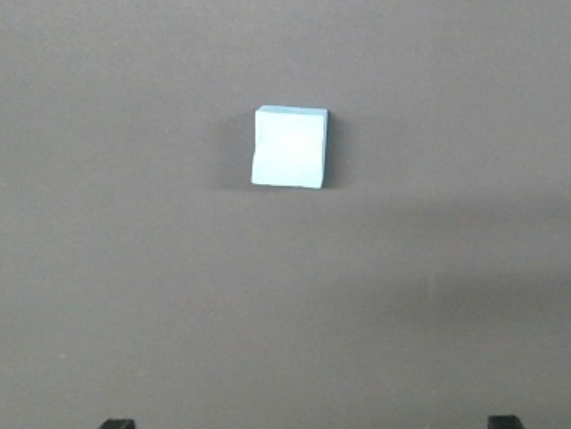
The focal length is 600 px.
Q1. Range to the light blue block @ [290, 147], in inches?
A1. I'd estimate 20.0in.

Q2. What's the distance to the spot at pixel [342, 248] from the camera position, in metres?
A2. Estimated at 0.580m.

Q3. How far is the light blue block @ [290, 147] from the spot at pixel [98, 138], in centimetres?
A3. ~19.0cm

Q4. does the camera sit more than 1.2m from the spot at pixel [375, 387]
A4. no

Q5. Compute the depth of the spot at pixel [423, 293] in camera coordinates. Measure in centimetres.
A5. It's roughly 58.2cm from the lens.

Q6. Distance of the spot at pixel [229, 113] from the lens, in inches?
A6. Approximately 22.0in.

